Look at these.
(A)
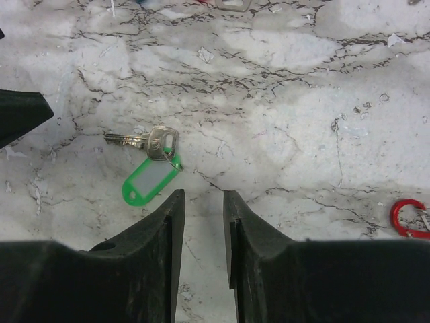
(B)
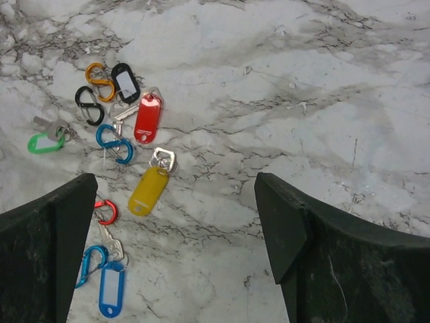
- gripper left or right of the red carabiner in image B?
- right
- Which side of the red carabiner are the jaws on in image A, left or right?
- left
